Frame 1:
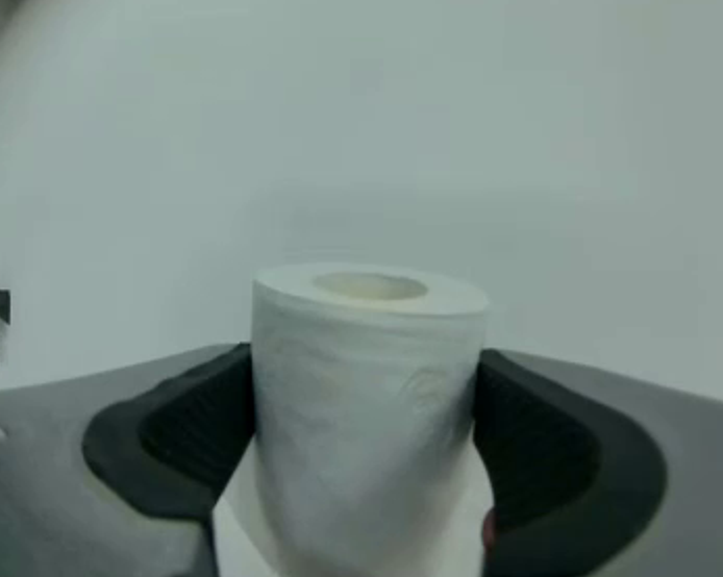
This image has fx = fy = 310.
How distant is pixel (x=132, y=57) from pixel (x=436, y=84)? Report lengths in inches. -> 26.4 inches
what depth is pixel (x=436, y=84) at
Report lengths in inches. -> 13.8 inches
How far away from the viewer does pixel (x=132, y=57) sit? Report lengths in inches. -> 18.6 inches
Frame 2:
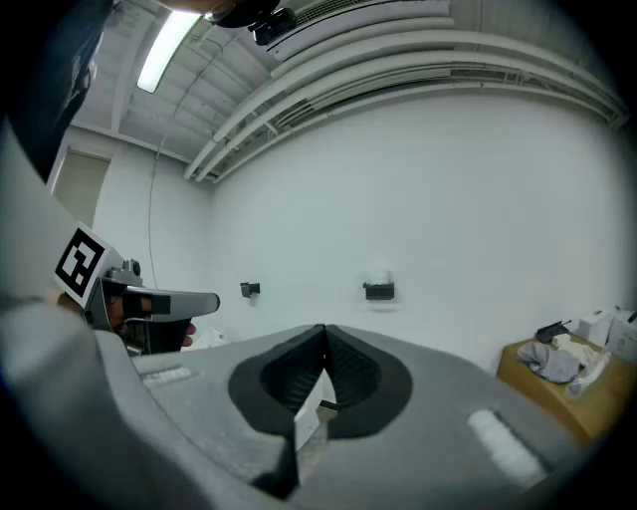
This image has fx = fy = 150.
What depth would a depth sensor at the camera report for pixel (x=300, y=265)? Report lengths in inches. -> 44.6 inches
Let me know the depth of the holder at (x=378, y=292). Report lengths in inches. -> 32.3 inches
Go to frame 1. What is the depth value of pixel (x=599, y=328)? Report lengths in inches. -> 13.2 inches
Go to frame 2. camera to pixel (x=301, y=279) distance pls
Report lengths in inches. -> 44.0 inches
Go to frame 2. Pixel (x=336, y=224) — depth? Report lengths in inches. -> 40.1 inches
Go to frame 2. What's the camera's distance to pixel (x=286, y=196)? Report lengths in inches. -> 49.9 inches
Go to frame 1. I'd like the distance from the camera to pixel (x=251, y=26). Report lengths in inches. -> 15.9 inches
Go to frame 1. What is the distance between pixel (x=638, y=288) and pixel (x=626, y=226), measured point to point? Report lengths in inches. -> 3.0 inches
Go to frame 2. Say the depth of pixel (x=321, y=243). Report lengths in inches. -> 41.7 inches
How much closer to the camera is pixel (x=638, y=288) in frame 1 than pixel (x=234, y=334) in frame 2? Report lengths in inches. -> 46.4 inches
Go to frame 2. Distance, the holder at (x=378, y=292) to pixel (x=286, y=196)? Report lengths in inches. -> 41.8 inches
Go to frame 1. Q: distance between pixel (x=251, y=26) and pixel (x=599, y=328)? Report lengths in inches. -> 27.5 inches
